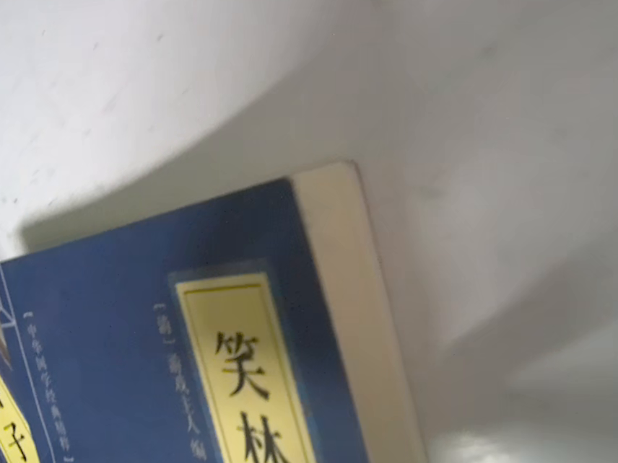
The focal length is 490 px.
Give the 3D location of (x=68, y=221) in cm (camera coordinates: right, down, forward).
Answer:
(-7.7, -0.3, 14.6)

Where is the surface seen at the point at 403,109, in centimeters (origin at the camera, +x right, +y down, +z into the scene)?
(1.7, -2.2, 9.9)

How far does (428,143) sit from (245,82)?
0.04 meters

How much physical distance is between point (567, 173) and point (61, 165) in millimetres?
131

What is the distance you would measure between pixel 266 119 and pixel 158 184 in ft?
0.12

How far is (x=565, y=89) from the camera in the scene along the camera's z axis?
8.8 centimetres

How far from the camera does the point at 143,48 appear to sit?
120 millimetres

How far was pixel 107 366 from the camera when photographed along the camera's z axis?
128mm

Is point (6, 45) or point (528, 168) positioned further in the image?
point (6, 45)

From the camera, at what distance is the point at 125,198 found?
0.439 ft

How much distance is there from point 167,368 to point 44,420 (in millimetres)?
69

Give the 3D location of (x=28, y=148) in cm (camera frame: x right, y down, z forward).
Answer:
(-9.1, -2.5, 14.7)

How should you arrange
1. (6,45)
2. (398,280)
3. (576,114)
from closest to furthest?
(576,114) → (398,280) → (6,45)

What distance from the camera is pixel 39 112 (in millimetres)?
140

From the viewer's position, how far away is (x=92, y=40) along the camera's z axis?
12.6cm

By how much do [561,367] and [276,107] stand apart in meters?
0.07

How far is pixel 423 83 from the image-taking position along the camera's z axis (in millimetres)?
97

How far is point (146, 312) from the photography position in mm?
116

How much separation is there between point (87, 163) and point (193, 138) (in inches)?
1.57

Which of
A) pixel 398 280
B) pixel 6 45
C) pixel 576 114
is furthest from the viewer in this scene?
pixel 6 45

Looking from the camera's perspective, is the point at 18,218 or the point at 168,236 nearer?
the point at 168,236

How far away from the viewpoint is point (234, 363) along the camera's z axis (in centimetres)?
10.6

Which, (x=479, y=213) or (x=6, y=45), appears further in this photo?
(x=6, y=45)
